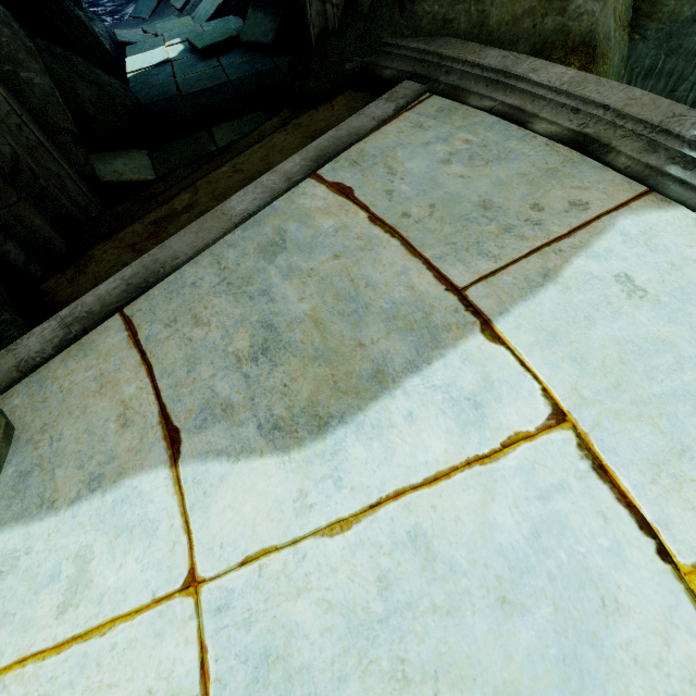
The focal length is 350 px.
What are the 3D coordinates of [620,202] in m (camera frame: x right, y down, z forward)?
(1.44, -0.77, 1.84)

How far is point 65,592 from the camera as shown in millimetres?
1196

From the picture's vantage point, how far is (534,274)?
65.4 inches

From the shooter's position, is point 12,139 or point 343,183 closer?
point 343,183

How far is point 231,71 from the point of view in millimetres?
5781

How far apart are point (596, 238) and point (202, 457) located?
209cm

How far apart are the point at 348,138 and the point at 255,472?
7.36 ft

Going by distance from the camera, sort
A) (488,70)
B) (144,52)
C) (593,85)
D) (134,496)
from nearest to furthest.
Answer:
(134,496), (593,85), (488,70), (144,52)

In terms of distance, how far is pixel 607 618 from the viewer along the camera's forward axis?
1.00 m

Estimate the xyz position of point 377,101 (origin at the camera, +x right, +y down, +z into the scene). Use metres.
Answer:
(0.23, -1.87, 2.64)

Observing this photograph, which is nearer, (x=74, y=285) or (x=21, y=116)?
(x=74, y=285)

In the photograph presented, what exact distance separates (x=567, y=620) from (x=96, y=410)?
1915mm

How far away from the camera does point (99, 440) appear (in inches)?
58.2

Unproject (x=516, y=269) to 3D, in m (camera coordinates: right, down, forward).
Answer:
(0.82, -0.38, 1.69)

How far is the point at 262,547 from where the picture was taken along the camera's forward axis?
1195 mm

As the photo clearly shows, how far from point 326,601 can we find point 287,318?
3.77 ft

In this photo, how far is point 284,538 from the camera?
1.20 metres

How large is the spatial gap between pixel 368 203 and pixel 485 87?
1.36 m

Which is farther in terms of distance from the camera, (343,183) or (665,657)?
(343,183)

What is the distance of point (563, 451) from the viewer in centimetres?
124

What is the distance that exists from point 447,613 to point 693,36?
4.39 m

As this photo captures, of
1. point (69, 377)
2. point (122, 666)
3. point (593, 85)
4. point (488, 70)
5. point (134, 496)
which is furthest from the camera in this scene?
point (488, 70)

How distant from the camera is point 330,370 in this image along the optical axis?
5.00 feet
